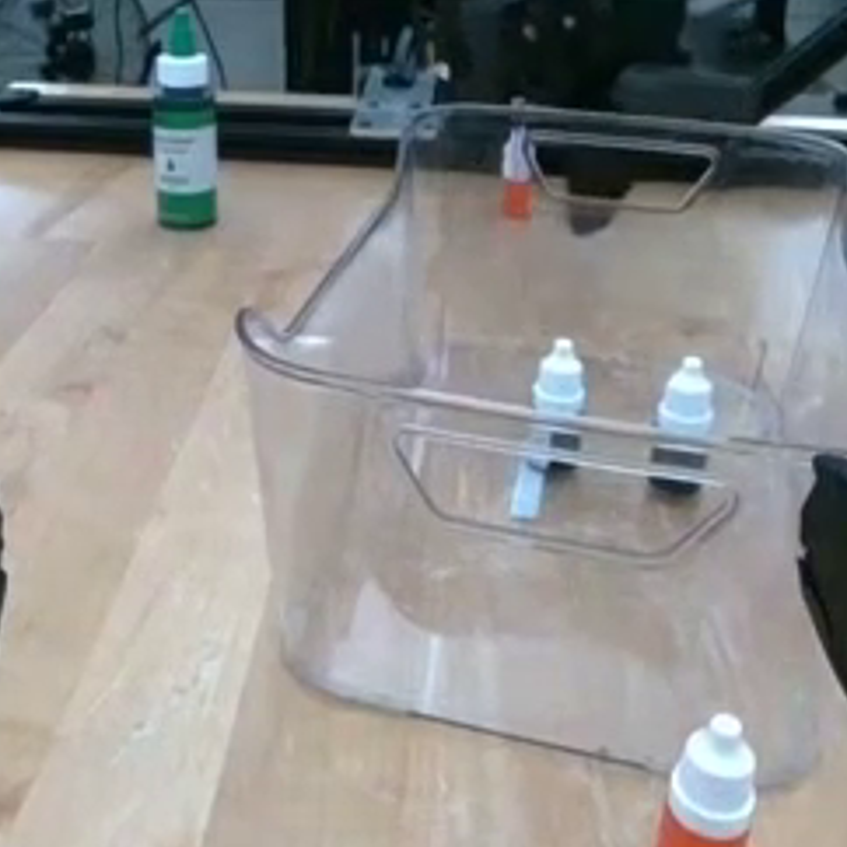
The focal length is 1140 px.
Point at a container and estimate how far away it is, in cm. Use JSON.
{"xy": [586, 628], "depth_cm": 28.0}
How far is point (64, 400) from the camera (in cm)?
45.3
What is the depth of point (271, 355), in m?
0.264
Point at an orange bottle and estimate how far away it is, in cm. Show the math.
Location: (712, 778)
Edge pixels: (665, 806), (751, 822)
Size in the image = √((751 - 665)² + (822 - 806)²) = 87 px
Actual size ≈ 1.7 cm
Distance = focal length × actual size / size in the image = 1140 × 1.7 / 87 = 22.3 cm
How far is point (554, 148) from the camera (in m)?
0.452
